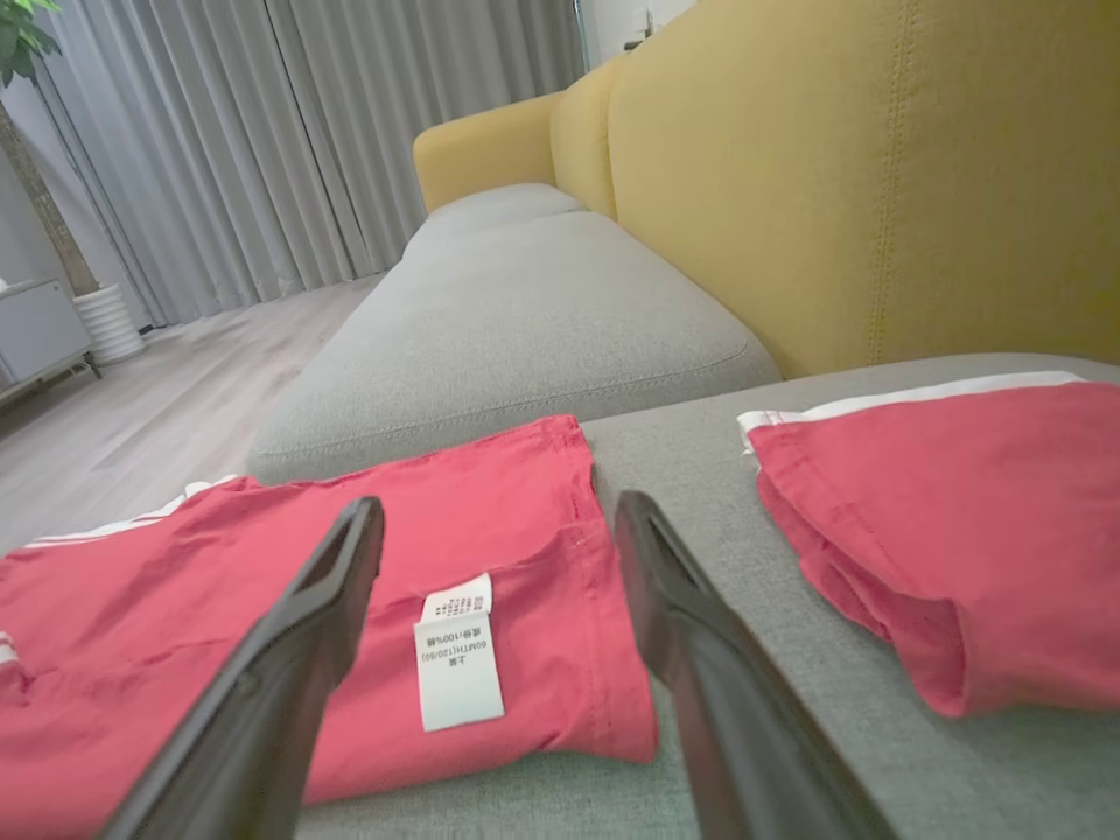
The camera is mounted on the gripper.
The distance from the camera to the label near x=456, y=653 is 19.2 cm.
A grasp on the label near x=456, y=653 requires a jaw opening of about 2.6 cm.
